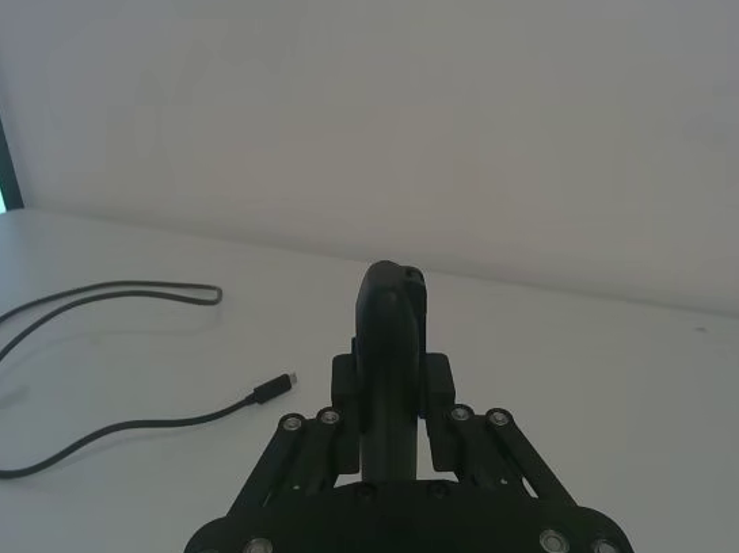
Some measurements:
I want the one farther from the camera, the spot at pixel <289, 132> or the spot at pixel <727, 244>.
The spot at pixel <289, 132>.

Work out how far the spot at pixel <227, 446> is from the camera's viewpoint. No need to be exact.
408mm.

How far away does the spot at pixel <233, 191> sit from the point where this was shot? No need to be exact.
722mm.

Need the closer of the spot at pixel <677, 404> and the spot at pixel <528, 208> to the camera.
The spot at pixel <677, 404>.

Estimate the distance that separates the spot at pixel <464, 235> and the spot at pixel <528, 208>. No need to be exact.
82mm.

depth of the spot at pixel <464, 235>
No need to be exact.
642mm.

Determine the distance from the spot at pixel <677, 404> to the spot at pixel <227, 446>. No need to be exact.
377mm.

